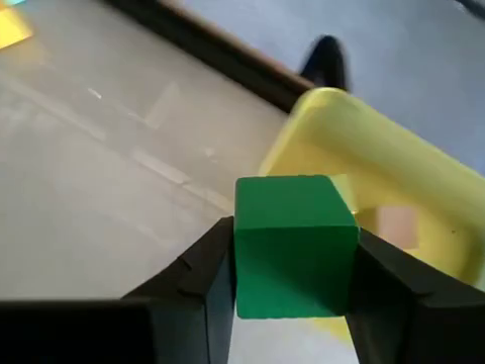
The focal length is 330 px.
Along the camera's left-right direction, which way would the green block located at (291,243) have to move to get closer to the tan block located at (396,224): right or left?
right

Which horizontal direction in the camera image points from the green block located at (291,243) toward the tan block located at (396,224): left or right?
right

